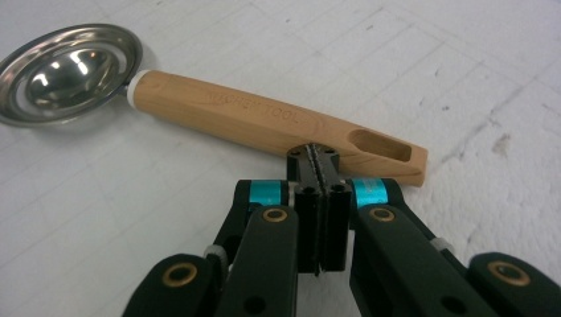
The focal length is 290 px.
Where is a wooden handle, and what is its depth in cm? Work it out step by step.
Location: (246, 118)
Edges: (129, 87), (425, 168)
Apparent size = √((425 − 129)² + (168 − 87)²) = 307 px
Real size ≈ 12.3 cm
Distance from the camera = focal length × real size ÷ apparent size = 290 × 12.3 ÷ 307 = 11.6 cm
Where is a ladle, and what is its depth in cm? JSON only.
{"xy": [66, 71], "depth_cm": 14.9}
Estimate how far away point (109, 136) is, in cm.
13.4
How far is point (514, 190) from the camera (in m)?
0.101
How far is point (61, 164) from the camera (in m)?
0.130
